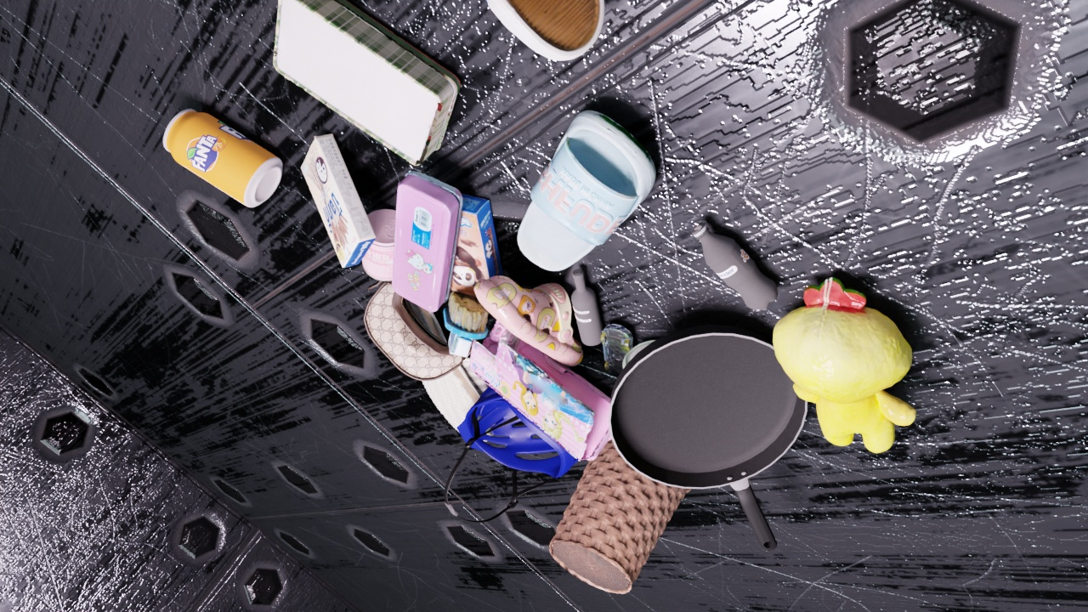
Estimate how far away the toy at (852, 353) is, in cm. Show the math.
Edge pixels: (803, 297), (894, 435)
Real size across the line of sight ≈ 16.8 cm
Apparent size = sqrt((894 - 803)^2 + (435 - 297)^2) = 165 px
Focal length ≈ 780 px
Distance from the camera = focal length * real size / apparent size = 780 * 16.8 / 165 = 79.4 cm
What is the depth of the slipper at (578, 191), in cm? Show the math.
Edge pixels: (622, 127), (539, 268)
Real size across the line of sight ≈ 17.1 cm
Apparent size = sqrt((622 - 539)^2 + (268 - 127)^2) = 164 px
Distance from the camera = focal length * real size / apparent size = 780 * 17.1 / 164 = 81.3 cm
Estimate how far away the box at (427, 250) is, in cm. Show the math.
Edge pixels: (432, 176), (418, 306)
Real size across the line of sight ≈ 16.0 cm
Apparent size = sqrt((432 - 418)^2 + (306 - 176)^2) = 131 px
Distance from the camera = focal length * real size / apparent size = 780 * 16.0 / 131 = 95.3 cm
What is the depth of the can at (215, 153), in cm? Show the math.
Edge pixels: (168, 123), (275, 190)
Real size across the line of sight ≈ 17.1 cm
Apparent size = sqrt((275 - 168)^2 + (190 - 123)^2) = 126 px
Distance from the camera = focal length * real size / apparent size = 780 * 17.1 / 126 = 105.9 cm
